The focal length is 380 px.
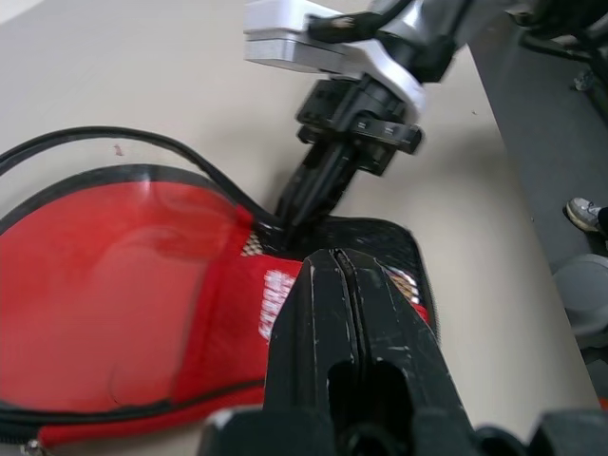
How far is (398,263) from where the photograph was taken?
0.233 m

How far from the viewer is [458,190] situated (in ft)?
0.994

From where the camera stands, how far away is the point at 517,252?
0.900ft

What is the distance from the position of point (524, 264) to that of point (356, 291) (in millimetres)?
246

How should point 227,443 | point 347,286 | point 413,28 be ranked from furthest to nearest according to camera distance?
point 413,28 → point 347,286 → point 227,443

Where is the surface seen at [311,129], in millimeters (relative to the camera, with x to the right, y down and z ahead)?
(4, -63, 236)

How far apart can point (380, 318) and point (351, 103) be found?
0.548 feet

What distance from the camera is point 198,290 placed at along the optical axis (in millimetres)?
216

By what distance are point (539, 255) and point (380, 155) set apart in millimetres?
154

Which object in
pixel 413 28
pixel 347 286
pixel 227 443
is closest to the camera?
pixel 227 443

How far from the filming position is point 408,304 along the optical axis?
7.2 cm

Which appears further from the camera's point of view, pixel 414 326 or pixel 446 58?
pixel 446 58

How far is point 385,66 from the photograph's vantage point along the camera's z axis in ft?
0.660

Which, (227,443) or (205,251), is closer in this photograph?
(227,443)

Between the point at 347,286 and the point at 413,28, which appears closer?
the point at 347,286

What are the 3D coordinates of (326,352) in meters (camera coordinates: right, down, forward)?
(0.003, 0.020, 0.060)

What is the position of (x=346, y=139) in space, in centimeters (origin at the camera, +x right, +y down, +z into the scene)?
(2.4, -5.3, 21.7)

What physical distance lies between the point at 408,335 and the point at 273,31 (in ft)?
0.575

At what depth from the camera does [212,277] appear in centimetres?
22.0

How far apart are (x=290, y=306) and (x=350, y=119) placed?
15.9cm

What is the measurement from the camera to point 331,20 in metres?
0.185

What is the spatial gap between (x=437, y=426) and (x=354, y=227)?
0.200 meters

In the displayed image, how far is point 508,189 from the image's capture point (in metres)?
0.315
